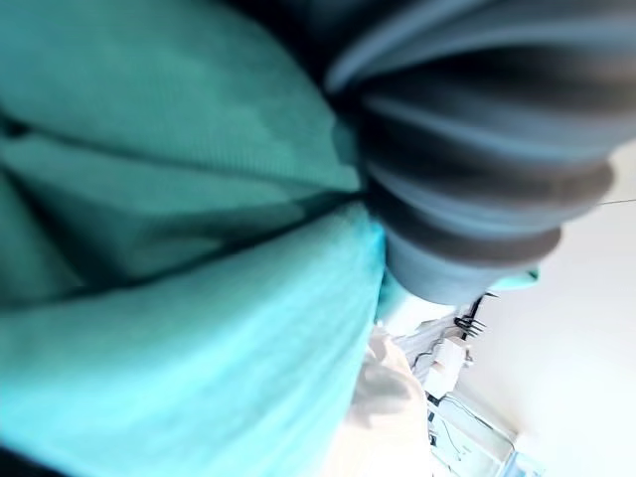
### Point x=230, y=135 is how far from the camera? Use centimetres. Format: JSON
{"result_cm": 6.4}

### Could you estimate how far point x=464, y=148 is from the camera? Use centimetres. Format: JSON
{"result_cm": 7.3}

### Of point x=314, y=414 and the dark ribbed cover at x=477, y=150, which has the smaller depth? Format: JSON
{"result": "dark ribbed cover at x=477, y=150"}

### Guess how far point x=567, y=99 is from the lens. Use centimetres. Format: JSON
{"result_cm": 6.0}

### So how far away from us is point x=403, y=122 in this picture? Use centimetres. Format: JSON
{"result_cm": 7.7}

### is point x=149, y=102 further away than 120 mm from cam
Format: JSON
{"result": false}

